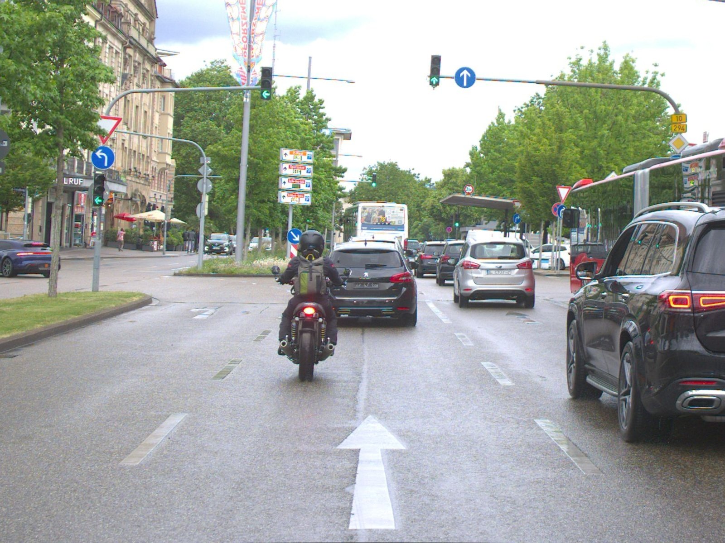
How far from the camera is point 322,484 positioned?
9826 mm

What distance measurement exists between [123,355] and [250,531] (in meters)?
11.7

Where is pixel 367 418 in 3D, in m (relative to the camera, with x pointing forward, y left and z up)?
(13.44, -0.04, -1.27)

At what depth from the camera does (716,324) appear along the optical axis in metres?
10.5

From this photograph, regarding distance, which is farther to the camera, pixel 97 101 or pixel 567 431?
pixel 97 101

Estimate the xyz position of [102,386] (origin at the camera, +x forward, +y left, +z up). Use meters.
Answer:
(15.70, 2.63, -1.16)

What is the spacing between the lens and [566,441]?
1196cm

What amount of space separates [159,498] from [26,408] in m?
4.66

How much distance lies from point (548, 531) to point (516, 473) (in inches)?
73.4

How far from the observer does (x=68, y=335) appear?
22.7m

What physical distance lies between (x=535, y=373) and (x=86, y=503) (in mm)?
9579

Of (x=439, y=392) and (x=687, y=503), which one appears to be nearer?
(x=687, y=503)

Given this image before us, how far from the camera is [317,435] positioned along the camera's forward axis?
1215cm

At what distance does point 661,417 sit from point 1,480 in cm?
452

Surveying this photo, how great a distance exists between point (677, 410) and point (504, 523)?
2.53 meters

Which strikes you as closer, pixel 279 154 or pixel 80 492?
pixel 80 492

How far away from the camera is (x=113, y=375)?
1696cm

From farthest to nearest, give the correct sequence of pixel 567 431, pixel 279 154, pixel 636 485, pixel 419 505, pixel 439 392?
1. pixel 279 154
2. pixel 439 392
3. pixel 567 431
4. pixel 636 485
5. pixel 419 505

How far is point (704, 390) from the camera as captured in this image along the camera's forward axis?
1042 centimetres

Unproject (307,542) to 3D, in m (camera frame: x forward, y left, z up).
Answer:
(8.05, 0.28, -1.40)

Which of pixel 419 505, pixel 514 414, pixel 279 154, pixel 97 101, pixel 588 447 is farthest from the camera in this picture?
pixel 279 154

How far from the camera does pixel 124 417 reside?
13.2m

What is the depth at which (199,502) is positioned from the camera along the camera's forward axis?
911cm
